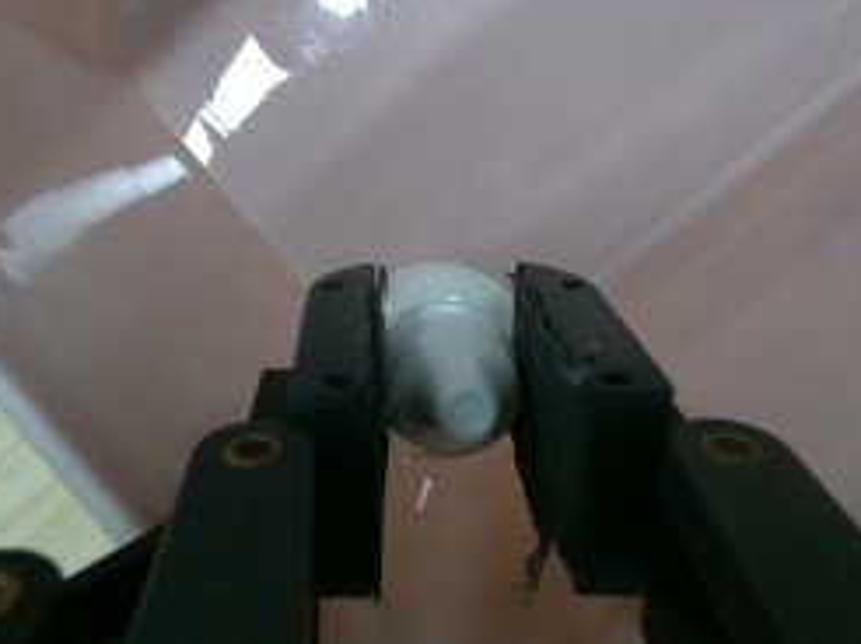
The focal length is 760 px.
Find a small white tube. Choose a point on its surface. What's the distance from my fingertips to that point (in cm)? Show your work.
Where the fingertips would meet: at (449, 324), depth ≈ 11.4 cm
Small white tube: at (449, 362), depth ≈ 8.9 cm
Forward = object depth - fingertip depth = 8.9 - 11.4 = -2.5 cm
Right of the fingertips ≈ -0.2 cm
Down from the fingertips ≈ 0.3 cm
Total distance = √(forward² + right² + down²) = √((-2.5)² + (-0.2)² + 0.3²) = 2.5 cm
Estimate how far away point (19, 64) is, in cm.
13.7
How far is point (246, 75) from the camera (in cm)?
19.4
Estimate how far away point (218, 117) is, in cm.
19.5
